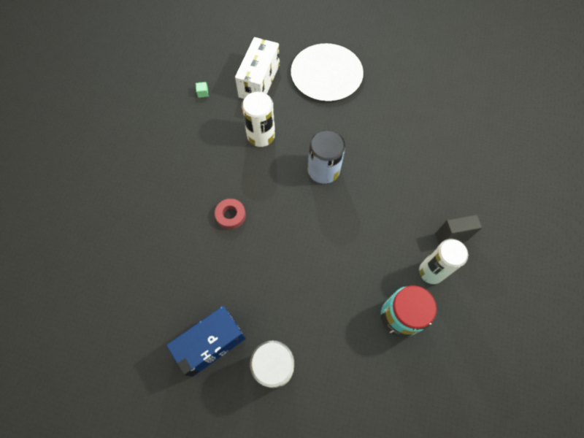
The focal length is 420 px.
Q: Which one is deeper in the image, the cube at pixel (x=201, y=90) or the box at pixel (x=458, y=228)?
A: The cube sits farther back.
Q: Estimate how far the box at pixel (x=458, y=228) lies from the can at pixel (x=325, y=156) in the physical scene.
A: About 30.1 cm, straight-line.
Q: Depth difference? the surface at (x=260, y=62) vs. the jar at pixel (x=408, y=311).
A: It's 26.0 cm farther away.
